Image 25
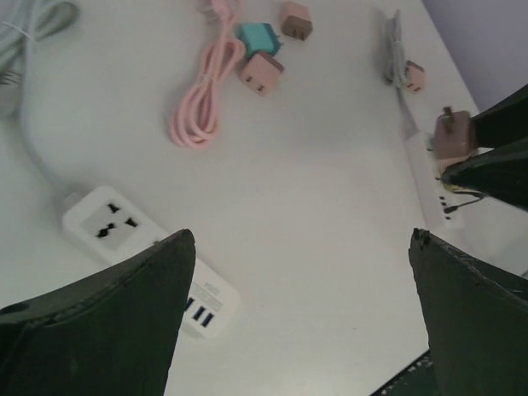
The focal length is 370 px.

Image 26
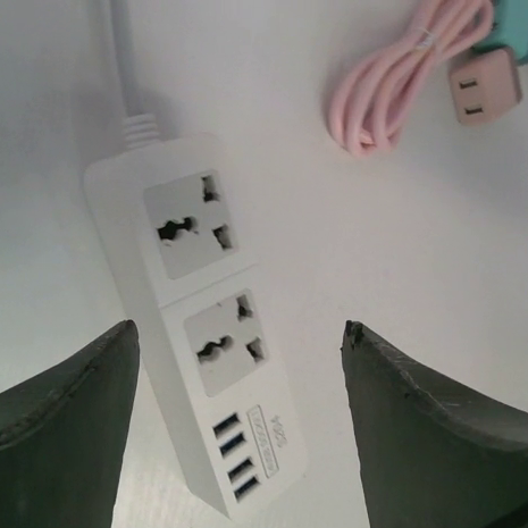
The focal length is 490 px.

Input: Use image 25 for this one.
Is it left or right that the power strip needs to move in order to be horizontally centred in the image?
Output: left
